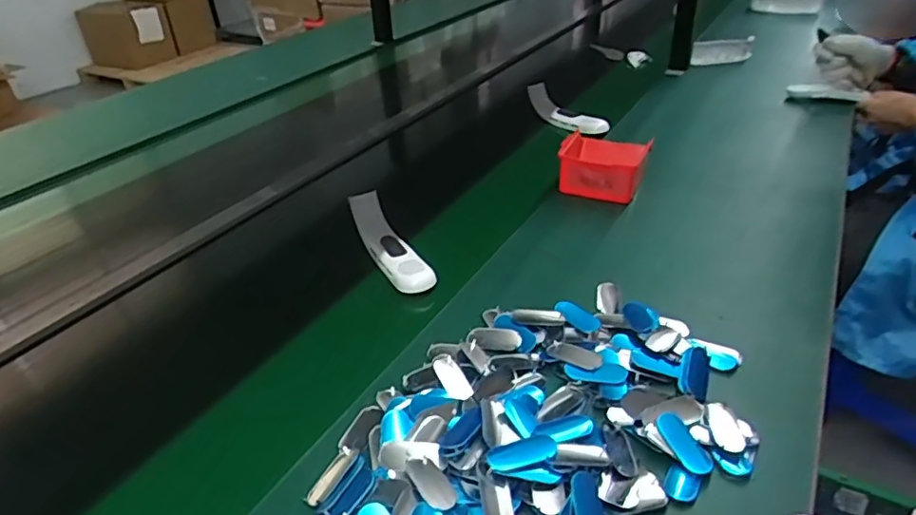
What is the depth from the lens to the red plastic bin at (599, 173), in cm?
92.2
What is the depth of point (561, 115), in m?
1.161
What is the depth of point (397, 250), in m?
0.753
